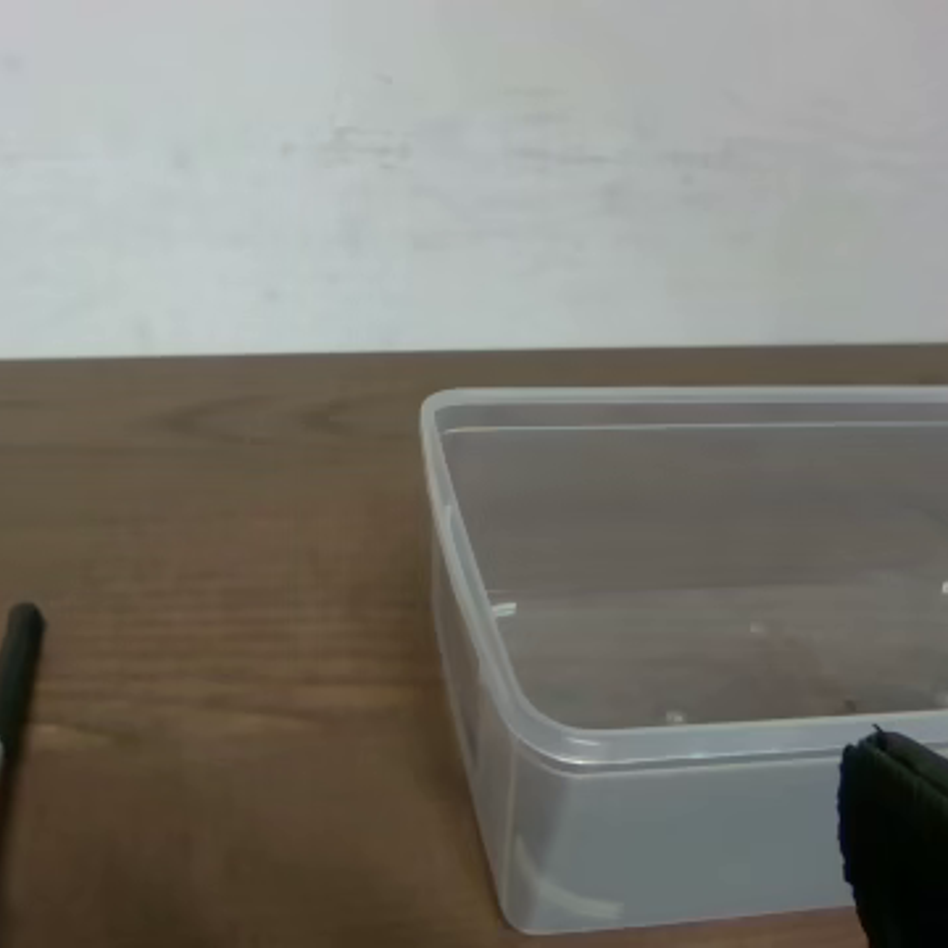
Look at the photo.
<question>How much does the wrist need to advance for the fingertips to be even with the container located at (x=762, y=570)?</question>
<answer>Something like 27.3 centimeters.</answer>
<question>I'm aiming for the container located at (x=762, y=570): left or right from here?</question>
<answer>The answer is right.</answer>
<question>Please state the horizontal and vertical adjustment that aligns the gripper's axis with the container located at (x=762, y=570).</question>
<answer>Move 16.3 centimeters to the right and 14.6 centimeters down.</answer>
